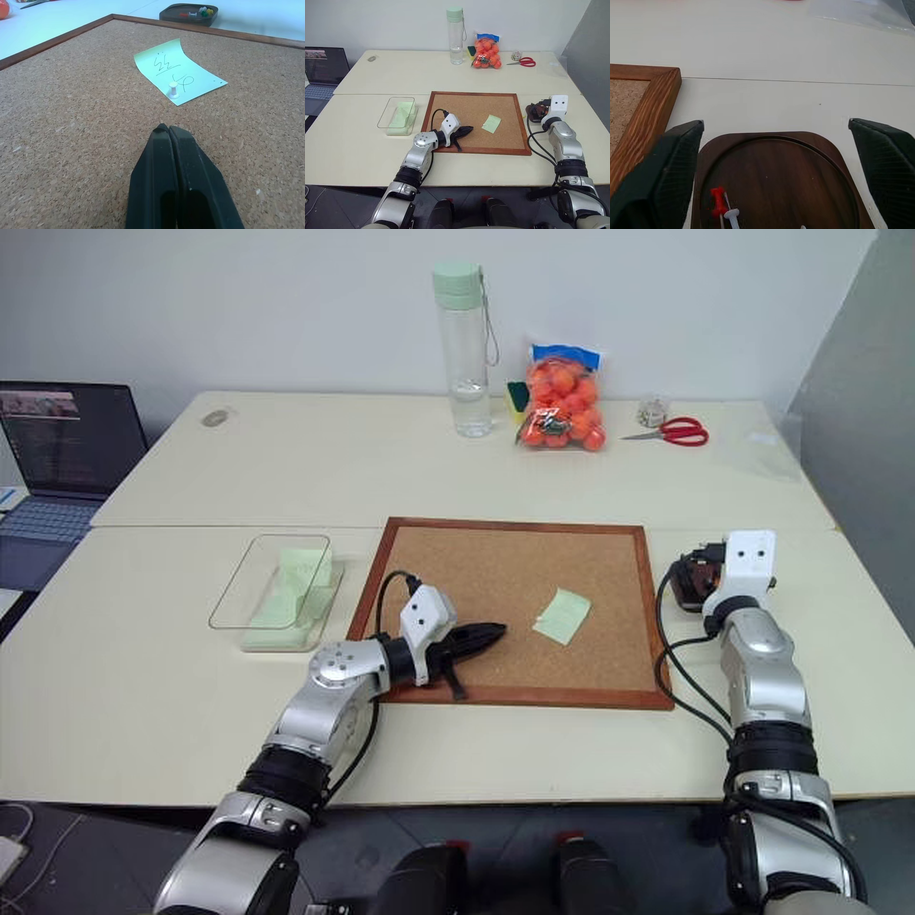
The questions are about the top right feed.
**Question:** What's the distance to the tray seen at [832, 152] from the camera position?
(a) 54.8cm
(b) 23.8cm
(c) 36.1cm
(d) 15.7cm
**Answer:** d

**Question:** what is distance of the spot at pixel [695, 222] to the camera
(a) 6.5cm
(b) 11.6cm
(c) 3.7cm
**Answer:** b

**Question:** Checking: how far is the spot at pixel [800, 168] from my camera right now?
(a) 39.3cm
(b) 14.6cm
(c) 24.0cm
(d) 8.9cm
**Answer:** b

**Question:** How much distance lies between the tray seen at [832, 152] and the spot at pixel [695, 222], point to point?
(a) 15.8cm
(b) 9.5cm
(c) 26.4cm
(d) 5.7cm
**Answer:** b

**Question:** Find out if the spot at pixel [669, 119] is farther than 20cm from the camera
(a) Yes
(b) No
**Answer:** b

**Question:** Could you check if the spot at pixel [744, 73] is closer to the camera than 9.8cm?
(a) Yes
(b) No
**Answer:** b

